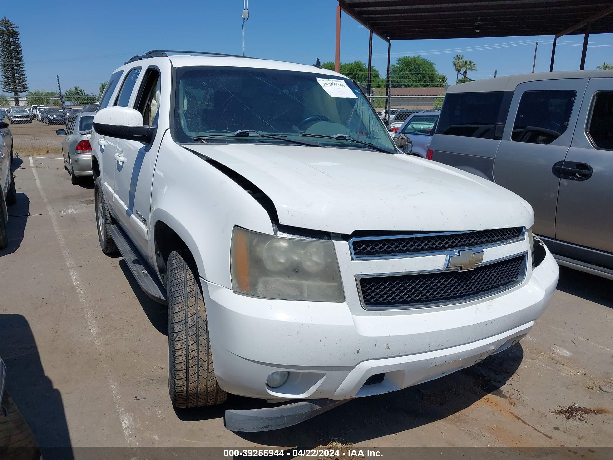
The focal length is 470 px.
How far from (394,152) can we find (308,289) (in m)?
1.93

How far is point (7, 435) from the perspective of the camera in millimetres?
1599

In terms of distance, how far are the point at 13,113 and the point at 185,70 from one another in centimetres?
4287

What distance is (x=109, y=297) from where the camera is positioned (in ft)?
14.2

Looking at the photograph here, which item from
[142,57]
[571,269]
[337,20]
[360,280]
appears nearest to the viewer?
[360,280]

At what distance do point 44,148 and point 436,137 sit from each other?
17573mm

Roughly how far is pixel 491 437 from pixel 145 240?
2.41 meters

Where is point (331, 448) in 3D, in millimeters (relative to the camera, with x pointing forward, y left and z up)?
(2447, -131, -1126)

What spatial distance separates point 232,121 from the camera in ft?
10.4

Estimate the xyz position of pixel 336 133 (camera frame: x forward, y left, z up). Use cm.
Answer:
(347, -22, 71)

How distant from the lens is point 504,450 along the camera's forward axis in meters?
2.48

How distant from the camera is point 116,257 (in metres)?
5.46

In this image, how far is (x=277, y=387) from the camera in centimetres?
208

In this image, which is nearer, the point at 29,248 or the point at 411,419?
the point at 411,419

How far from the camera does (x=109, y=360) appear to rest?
3.25 meters

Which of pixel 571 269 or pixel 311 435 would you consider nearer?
pixel 311 435

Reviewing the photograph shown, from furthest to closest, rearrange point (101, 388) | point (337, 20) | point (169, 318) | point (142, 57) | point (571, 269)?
point (337, 20), point (571, 269), point (142, 57), point (101, 388), point (169, 318)

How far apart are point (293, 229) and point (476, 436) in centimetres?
160

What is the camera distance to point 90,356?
10.8ft

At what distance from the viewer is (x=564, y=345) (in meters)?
3.66

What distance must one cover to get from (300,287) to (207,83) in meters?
1.89

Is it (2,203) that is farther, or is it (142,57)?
(2,203)

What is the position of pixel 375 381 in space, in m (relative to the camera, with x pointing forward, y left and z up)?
(2.19, -0.32, -0.70)
